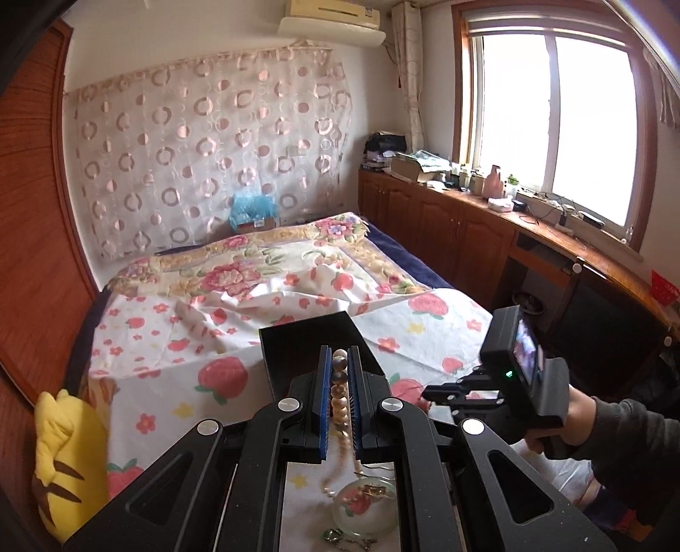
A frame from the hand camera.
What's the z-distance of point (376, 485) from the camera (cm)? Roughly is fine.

22 cm

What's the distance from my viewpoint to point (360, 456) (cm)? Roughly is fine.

7 cm

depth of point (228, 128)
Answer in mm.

1526 mm

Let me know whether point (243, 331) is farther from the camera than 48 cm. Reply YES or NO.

YES

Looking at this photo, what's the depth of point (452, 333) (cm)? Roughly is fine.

41 cm

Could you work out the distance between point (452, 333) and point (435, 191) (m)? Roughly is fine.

1.38 m

